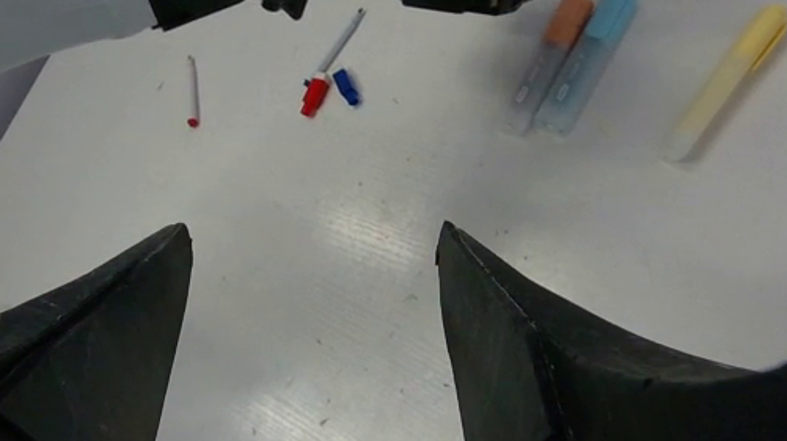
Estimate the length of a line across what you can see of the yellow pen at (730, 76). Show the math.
Physical span ≈ 11.8 cm
Edge pixels: (666, 157), (785, 7)
Span in pixels = √((785 − 666)² + (157 − 7)²) = 191 px
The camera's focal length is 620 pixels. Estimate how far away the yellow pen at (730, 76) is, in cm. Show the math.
Depth = focal length × physical span ÷ span in pixels = 620 × 11.8 ÷ 191 = 38.3 cm
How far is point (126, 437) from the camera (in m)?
0.10
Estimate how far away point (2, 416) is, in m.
0.07
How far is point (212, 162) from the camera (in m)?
0.58
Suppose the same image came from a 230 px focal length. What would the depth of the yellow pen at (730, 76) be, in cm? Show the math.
Depth = focal length × physical span ÷ span in pixels = 230 × 11.8 ÷ 191 = 14.2 cm
